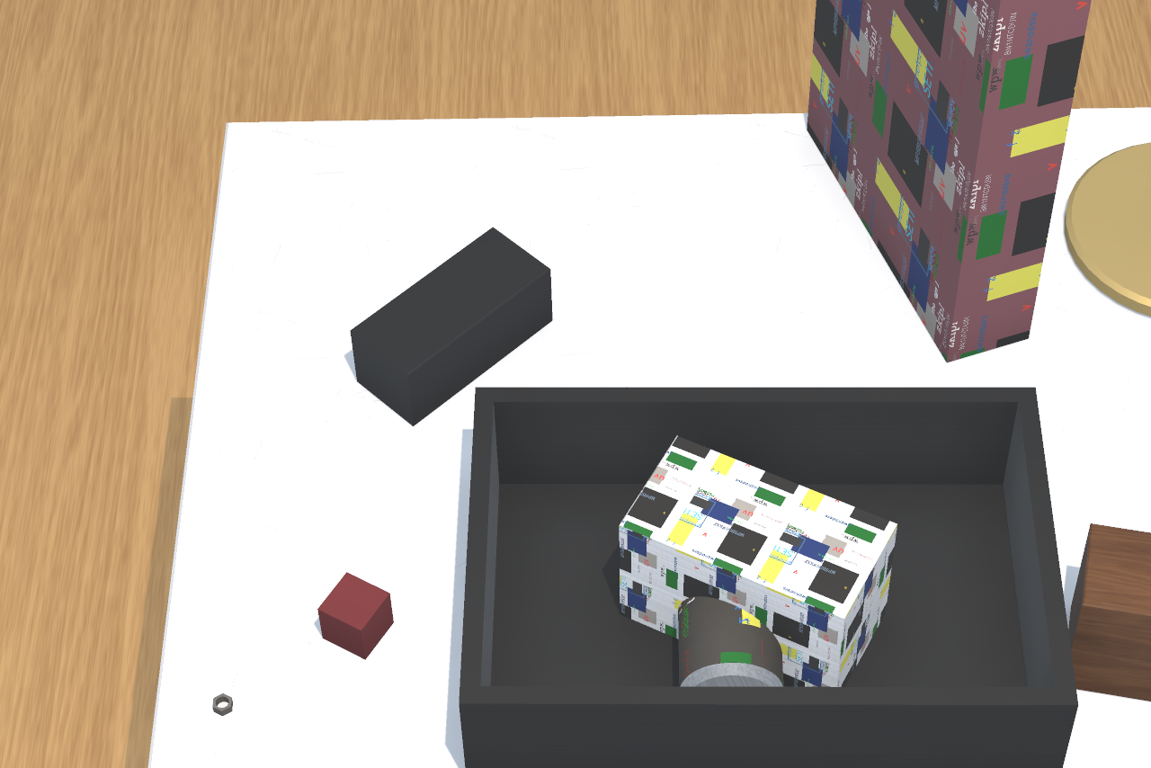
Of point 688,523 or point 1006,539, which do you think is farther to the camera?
point 1006,539

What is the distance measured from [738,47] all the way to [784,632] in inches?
65.64

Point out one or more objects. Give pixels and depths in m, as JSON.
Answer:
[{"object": "nut", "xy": [222, 699], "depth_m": 1.301}, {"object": "box", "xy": [452, 325], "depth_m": 1.405}]

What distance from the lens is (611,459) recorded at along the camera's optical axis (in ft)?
4.49

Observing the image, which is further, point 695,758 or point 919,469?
point 919,469

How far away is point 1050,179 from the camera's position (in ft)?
4.42

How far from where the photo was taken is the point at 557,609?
4.374 ft

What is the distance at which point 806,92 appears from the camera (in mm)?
2799

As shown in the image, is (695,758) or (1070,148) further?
(1070,148)

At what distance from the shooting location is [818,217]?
1518mm

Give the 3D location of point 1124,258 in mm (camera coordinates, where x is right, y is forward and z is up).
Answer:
(325, 1473, 74)

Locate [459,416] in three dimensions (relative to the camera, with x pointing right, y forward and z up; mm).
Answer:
(-66, 1423, -19)

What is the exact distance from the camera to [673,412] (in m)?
1.34

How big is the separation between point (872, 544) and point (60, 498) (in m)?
1.36

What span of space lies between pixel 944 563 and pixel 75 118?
1681 mm

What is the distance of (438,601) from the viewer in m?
1.34

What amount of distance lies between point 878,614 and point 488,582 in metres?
0.21

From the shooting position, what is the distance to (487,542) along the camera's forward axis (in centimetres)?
127.9
